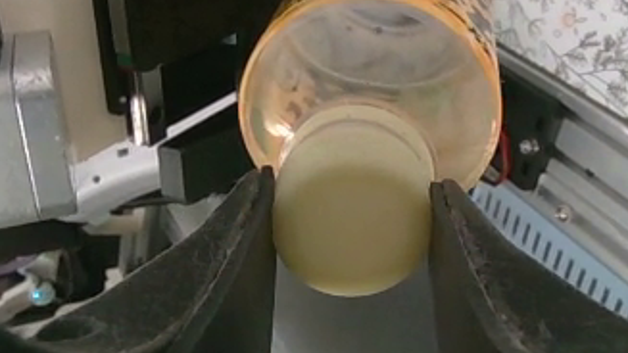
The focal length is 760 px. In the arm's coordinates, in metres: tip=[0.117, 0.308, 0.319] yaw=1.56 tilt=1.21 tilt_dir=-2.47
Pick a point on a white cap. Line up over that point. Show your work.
White cap: pixel (354, 177)
Going straight down, the gripper lands: right of the picture
Gap right in the picture: about 0.012 m, after correcting for the viewing angle (in raw pixels, the point is left of the landing spot)
Gap up in the picture: about 0.005 m
Picture right, in the arm's axes = (cos(yaw), sin(yaw)) = (cos(1.56), sin(1.56)) = (0.011, 1.000)
Picture up, in the arm's axes = (-sin(yaw), cos(yaw)) = (-1.000, 0.011)
Move = gap right * picture right + gap up * picture up = 0.012 * (0.011, 1.000) + 0.005 * (-1.000, 0.011) = (-0.005, 0.012) m
Target = tip + move = (0.117, 0.308) + (-0.005, 0.012) = (0.112, 0.320) m
Distance to move = sqrt((-0.005)^2 + 0.012^2) = 0.013 m
Already lined up (within 0.02 m)? 0.013 < 0.02, so yes
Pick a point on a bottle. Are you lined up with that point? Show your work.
Bottle: pixel (354, 123)
Going straight down, the gripper lands: right of the picture
Gap right in the picture: about 0.008 m, after correcting for the viewing angle (in raw pixels, the point is left of the landing spot)
Gap up in the picture: about 0.014 m
Picture right, in the arm's axes = (cos(yaw), sin(yaw)) = (cos(1.56), sin(1.56)) = (0.011, 1.000)
Picture up, in the arm's axes = (-sin(yaw), cos(yaw)) = (-1.000, 0.011)
Move = gap right * picture right + gap up * picture up = 0.008 * (0.011, 1.000) + 0.014 * (-1.000, 0.011) = (-0.014, 0.008) m
Target = tip + move = (0.117, 0.308) + (-0.014, 0.008) = (0.103, 0.316) m
Distance to move = sqrt((-0.014)^2 + 0.008^2) = 0.016 m
Lined up (within 0.02 m)? 0.016 < 0.02, so yes
